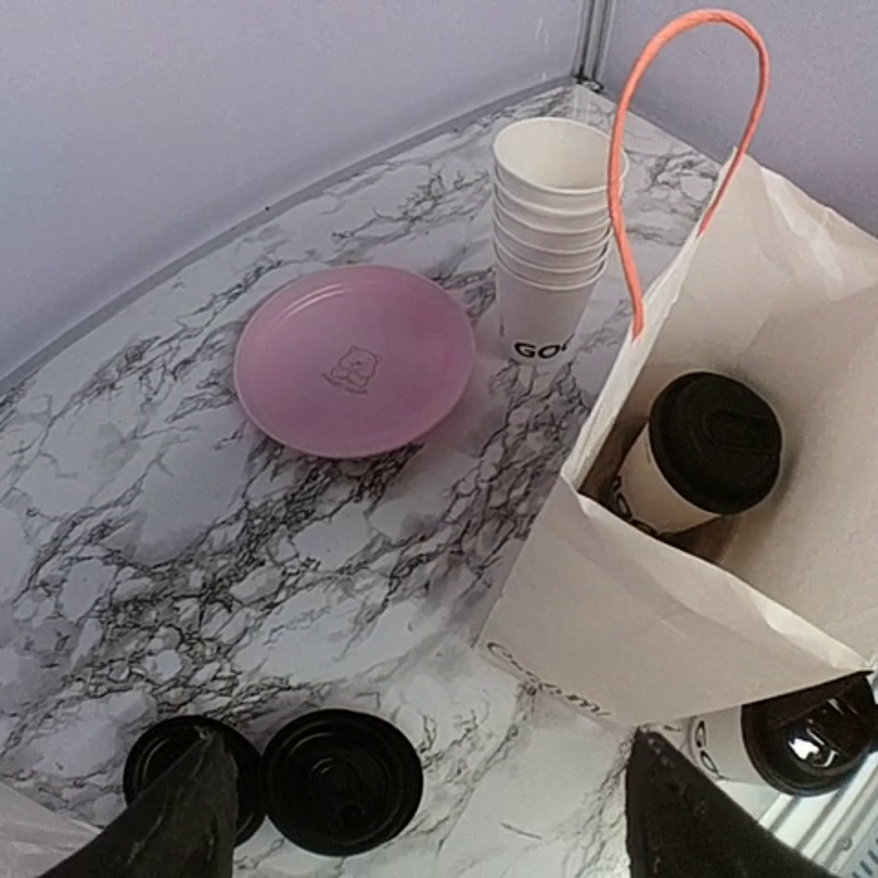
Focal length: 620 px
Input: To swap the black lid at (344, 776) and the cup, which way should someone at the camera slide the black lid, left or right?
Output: right
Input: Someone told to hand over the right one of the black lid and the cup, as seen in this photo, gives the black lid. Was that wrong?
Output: yes
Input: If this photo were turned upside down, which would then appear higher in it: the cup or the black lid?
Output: the black lid
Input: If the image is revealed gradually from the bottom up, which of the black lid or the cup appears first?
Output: the black lid
